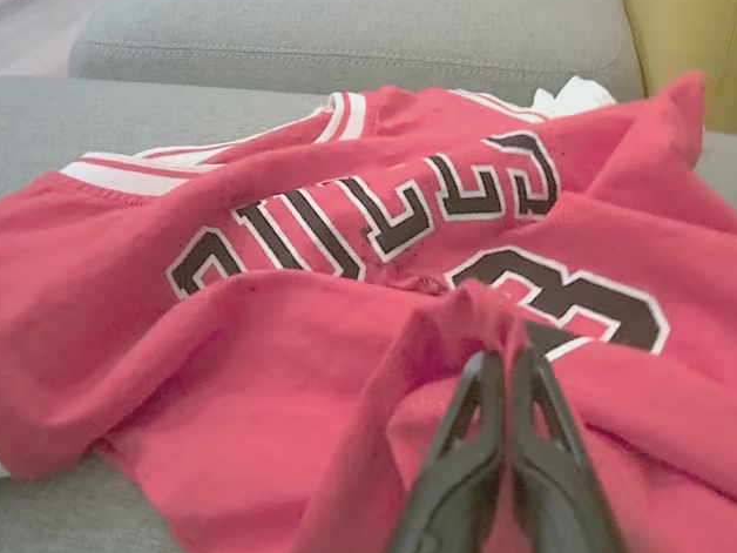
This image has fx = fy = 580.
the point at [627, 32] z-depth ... 57.5 cm
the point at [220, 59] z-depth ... 56.9 cm
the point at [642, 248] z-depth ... 18.3 cm
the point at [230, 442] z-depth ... 16.9 cm
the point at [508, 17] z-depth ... 53.8 cm
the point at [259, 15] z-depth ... 57.5 cm
